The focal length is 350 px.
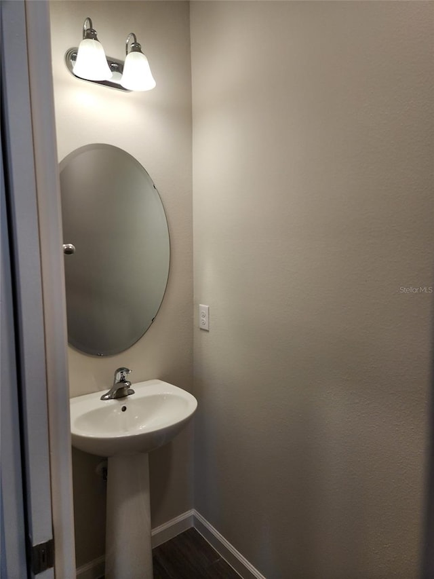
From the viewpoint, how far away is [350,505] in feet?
3.71

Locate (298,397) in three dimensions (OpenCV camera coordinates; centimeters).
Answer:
(30, 39, 129)

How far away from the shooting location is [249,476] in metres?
1.52

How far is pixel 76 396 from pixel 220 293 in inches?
29.4

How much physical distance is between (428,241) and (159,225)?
3.66 feet

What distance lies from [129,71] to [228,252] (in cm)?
81

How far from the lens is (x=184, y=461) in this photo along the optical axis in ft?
6.07

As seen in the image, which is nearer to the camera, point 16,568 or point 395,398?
point 16,568

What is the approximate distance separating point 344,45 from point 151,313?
1241 millimetres

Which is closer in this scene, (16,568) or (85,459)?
(16,568)

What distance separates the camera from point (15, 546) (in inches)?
23.1

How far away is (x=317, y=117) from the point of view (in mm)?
1156

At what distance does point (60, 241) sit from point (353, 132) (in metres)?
0.91

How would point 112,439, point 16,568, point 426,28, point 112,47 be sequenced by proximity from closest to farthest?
point 16,568 < point 426,28 < point 112,439 < point 112,47

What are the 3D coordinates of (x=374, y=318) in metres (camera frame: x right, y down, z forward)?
(0.46, 0.09, 1.04)

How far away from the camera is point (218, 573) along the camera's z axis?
5.21ft

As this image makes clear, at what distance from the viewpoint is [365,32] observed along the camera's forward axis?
3.31 ft

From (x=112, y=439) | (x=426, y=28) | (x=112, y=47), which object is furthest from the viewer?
(x=112, y=47)

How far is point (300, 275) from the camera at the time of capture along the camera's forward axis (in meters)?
1.25

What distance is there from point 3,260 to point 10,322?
4.0 inches

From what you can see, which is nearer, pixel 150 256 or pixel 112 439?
pixel 112 439

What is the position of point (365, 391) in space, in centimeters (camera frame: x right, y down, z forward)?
(45, 31, 108)

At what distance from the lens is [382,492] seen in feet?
3.43
